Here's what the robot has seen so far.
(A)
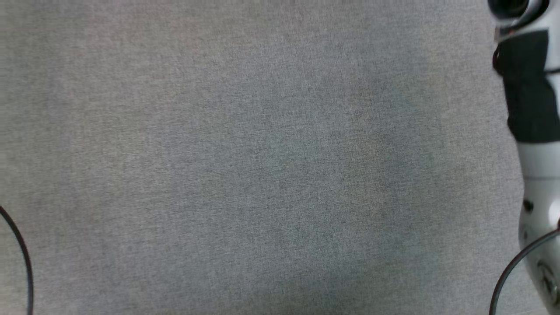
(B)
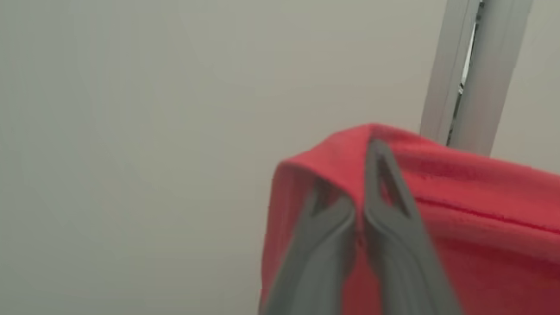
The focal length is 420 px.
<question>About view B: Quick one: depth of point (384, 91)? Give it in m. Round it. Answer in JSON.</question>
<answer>{"value_m": 0.32}</answer>
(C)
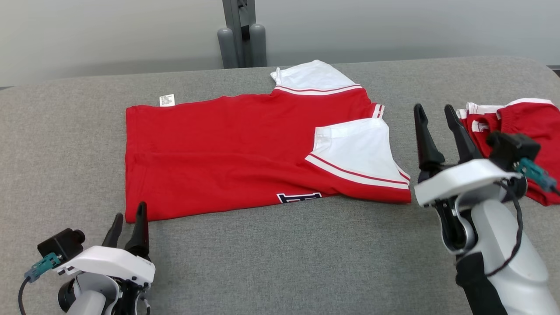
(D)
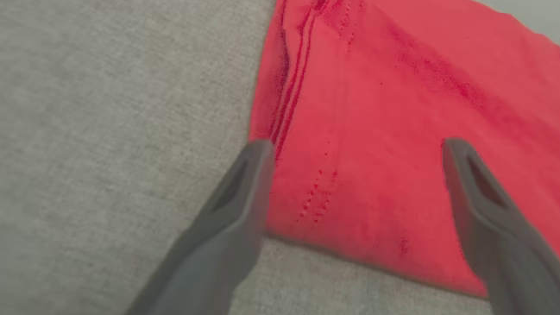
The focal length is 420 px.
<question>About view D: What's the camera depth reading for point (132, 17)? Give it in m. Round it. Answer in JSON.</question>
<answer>{"value_m": 0.15}</answer>
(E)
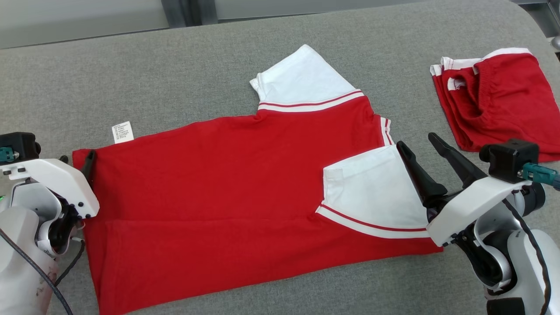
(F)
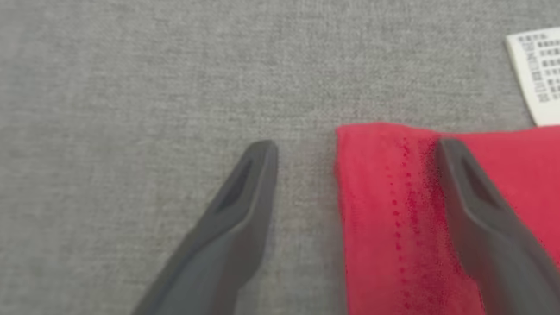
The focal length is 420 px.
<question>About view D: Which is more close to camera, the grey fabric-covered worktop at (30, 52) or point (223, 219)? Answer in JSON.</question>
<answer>{"value": "point (223, 219)"}</answer>
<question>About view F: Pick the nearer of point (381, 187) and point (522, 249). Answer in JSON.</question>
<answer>{"value": "point (522, 249)"}</answer>
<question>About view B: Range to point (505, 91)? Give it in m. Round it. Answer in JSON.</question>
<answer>{"value_m": 0.32}</answer>
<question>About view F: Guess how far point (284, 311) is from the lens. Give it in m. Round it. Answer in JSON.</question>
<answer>{"value_m": 0.10}</answer>
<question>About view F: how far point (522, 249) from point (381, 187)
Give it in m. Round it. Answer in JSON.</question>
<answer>{"value_m": 0.04}</answer>
